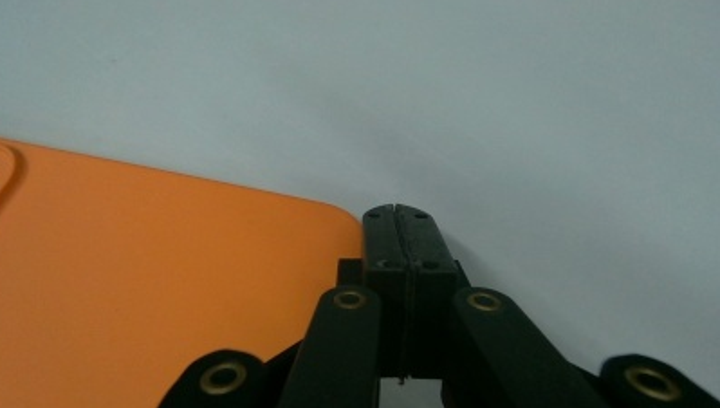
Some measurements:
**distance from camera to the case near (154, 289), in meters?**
0.094 m

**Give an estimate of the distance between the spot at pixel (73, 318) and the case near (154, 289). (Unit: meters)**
0.020 m

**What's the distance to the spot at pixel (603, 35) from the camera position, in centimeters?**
16.2 cm

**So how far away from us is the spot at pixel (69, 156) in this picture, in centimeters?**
13.9 cm

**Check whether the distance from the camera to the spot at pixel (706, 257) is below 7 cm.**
no

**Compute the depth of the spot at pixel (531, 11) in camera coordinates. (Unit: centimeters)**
17.0 cm

